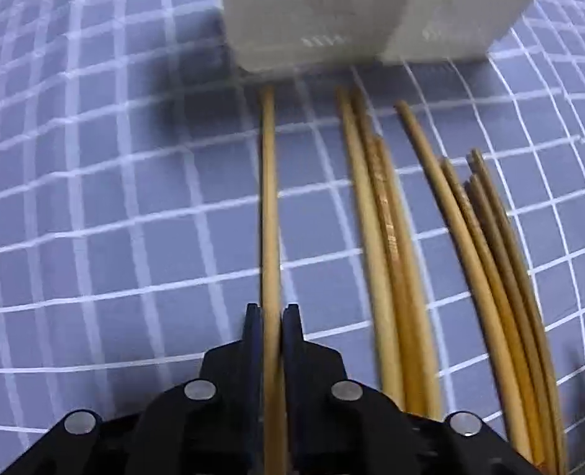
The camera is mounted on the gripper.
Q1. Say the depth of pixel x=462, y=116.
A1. 6 in from the camera.

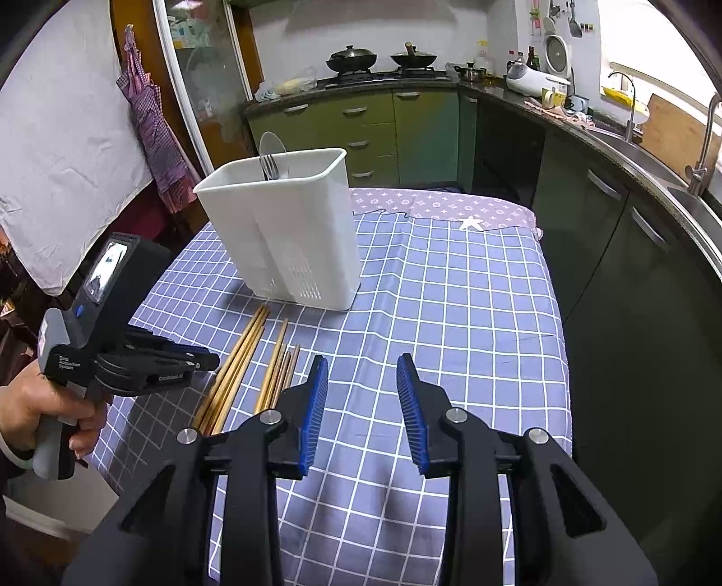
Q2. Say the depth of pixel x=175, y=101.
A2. 30 in from the camera.

